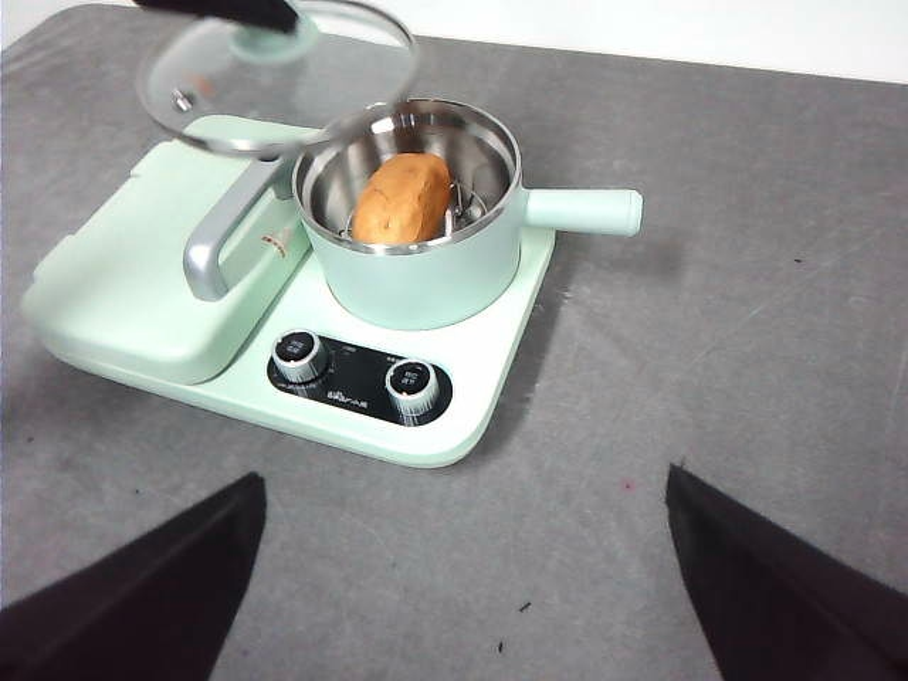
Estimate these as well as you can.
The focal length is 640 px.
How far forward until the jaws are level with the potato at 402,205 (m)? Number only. 0.321
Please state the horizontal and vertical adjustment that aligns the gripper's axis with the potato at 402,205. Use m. left 0.042 / up 0.002
